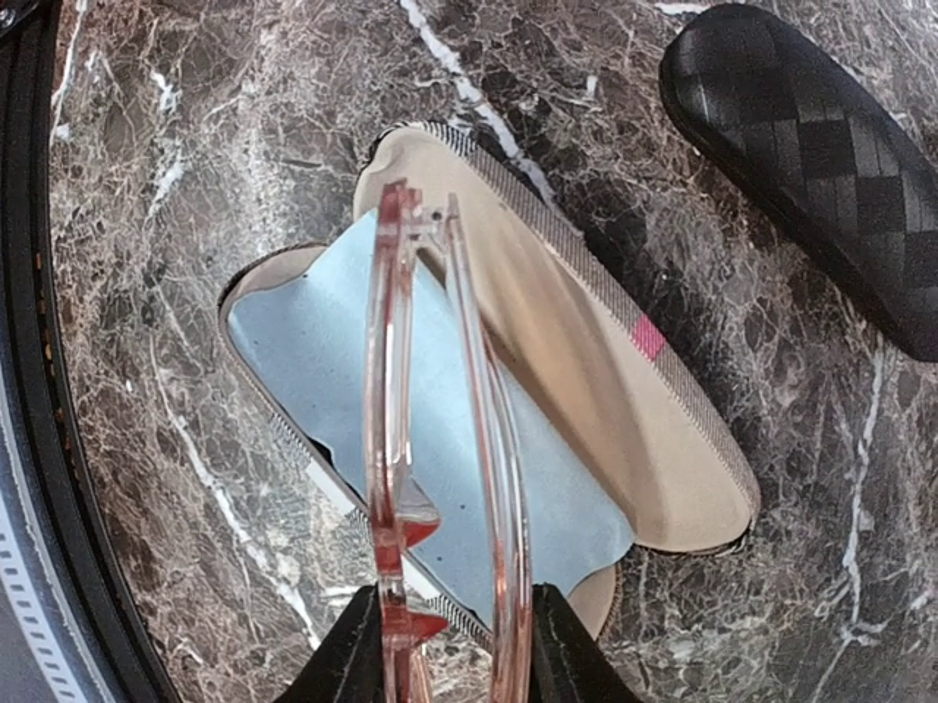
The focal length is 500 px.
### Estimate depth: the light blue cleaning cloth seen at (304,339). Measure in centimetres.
14.0

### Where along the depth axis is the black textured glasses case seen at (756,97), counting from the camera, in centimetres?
12.6

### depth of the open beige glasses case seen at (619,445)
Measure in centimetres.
13.5

